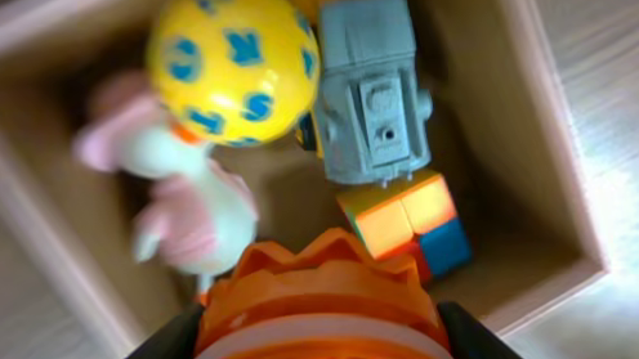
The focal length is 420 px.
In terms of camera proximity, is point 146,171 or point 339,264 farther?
point 146,171

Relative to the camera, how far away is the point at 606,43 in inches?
10.53

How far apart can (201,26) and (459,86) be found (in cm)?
14.0

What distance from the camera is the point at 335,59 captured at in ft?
0.56

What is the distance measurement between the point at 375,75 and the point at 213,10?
6.9 centimetres

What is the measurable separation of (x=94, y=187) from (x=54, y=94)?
1.90 inches

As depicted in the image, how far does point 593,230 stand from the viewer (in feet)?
0.57

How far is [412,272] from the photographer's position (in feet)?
0.28

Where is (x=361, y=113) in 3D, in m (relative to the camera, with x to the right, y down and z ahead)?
(0.018, -0.028, 0.178)

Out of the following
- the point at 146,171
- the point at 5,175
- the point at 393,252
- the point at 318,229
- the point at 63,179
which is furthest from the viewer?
the point at 318,229

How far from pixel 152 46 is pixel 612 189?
30.8 centimetres

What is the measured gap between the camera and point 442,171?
0.26 meters

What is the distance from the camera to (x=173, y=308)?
20.4 centimetres

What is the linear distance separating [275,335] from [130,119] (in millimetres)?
148

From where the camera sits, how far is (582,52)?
26.6 cm

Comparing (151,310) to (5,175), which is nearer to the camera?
(5,175)

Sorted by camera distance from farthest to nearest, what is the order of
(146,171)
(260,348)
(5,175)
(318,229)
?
(318,229), (146,171), (5,175), (260,348)

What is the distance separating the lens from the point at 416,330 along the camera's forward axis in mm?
74

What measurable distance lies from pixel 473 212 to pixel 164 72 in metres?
0.20

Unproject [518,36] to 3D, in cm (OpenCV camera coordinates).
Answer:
(7.5, -5.4, 15.5)

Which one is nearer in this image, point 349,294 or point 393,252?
point 349,294

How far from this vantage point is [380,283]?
0.08 m

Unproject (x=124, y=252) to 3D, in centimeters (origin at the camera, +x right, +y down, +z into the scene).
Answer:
(-8.6, 3.2, 18.5)
